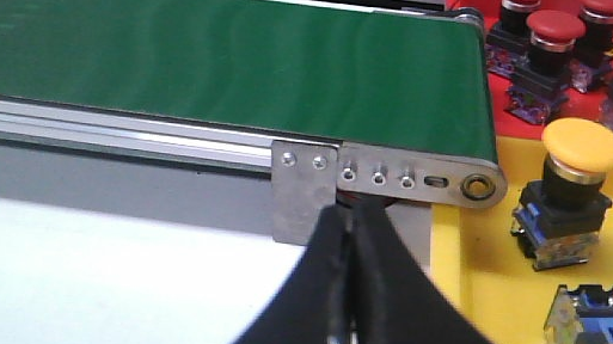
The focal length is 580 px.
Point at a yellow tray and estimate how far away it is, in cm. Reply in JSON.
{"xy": [482, 270], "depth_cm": 30.9}
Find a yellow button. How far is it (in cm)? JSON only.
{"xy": [580, 143], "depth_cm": 28.1}
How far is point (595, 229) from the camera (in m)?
0.304
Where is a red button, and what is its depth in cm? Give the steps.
Pixel: (553, 25)
Opposite edges: (527, 23), (585, 30)
Span in the image = sqrt((585 - 527)**2 + (30 - 23)**2) = 58 px
Actual span ~ 3.7 cm
Distance = focal length * actual span / span in the image = 580 * 3.7 / 58 = 37.0 cm
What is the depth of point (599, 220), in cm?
30.1
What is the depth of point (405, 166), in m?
0.282
